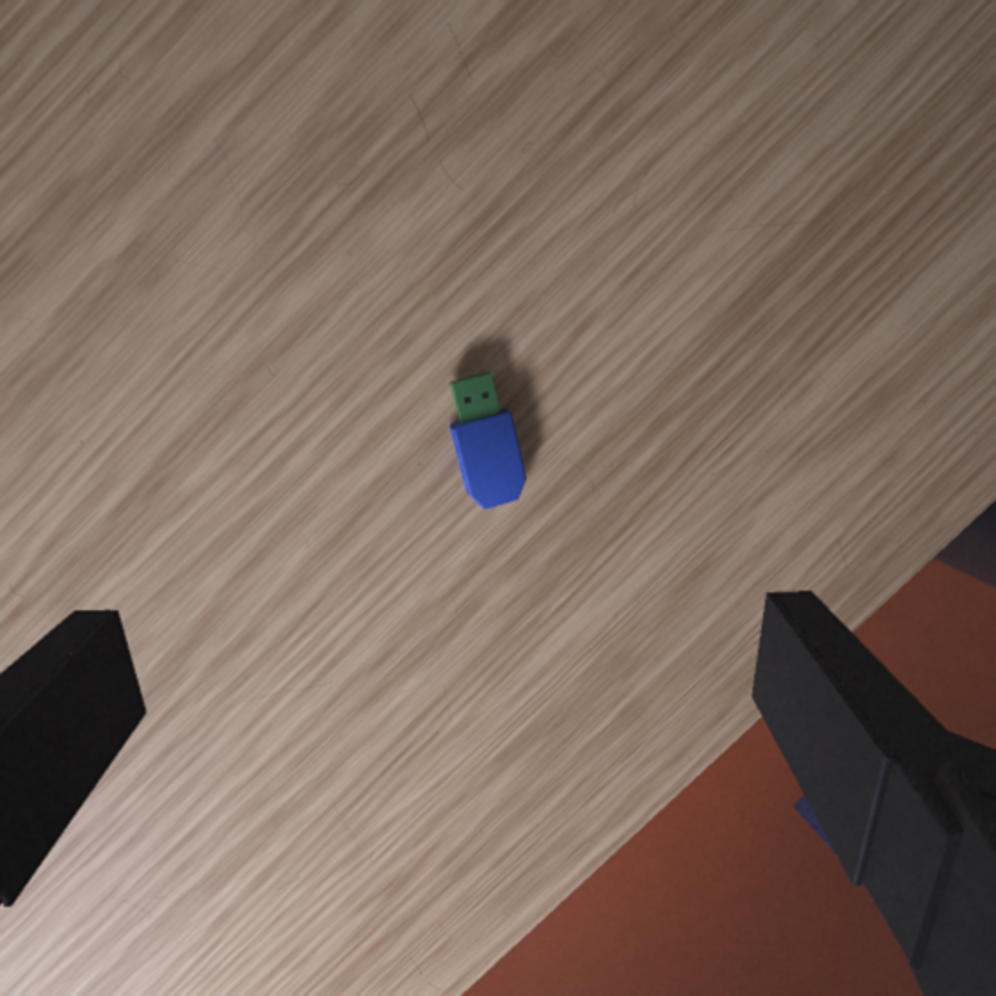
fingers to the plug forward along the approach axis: 94 mm
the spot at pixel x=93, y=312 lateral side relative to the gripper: Left
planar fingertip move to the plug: Right: 6 mm, up: 6 mm
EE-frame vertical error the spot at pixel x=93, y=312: Up: 45 mm
